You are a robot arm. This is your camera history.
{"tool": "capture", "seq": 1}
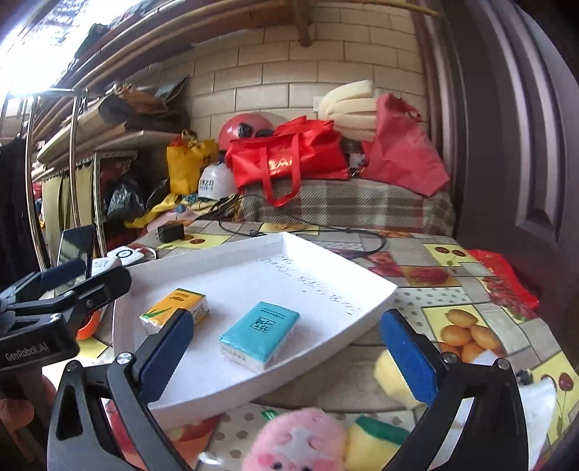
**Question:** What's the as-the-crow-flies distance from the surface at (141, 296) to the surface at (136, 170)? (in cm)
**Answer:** 94.9 cm

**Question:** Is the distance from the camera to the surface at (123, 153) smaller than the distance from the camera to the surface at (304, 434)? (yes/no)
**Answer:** No

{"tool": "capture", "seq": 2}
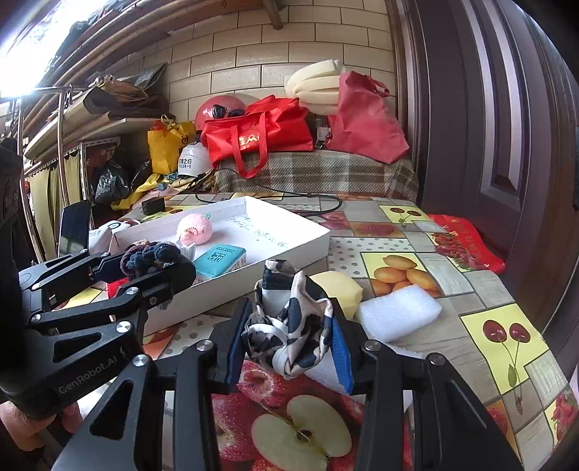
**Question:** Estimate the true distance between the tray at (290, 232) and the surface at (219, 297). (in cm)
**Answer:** 18.9 cm

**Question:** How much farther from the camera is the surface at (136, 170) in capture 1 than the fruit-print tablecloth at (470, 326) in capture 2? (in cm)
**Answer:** 72.3 cm

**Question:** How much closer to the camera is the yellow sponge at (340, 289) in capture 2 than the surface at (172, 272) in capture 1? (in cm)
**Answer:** 10.0 cm

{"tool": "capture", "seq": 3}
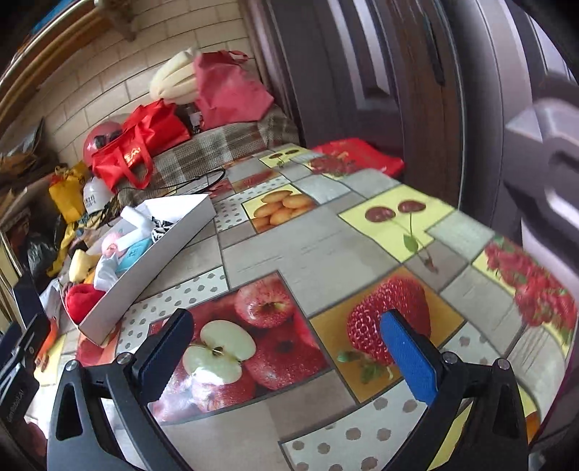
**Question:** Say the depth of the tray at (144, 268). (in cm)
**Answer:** 25.2 cm

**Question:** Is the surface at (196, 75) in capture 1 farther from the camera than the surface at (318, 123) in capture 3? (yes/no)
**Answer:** Yes

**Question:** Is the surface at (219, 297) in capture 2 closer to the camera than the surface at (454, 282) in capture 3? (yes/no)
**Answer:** No

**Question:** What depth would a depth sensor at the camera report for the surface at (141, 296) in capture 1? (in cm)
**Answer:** 27.5 cm

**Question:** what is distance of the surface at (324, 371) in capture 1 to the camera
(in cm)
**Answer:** 18.2 cm

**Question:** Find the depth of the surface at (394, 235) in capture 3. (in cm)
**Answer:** 22.1 cm

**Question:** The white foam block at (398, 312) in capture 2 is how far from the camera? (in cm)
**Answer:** 19.5 cm

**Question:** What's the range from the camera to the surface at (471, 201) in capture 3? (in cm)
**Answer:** 32.3 cm

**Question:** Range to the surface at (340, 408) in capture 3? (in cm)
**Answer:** 10.9 cm

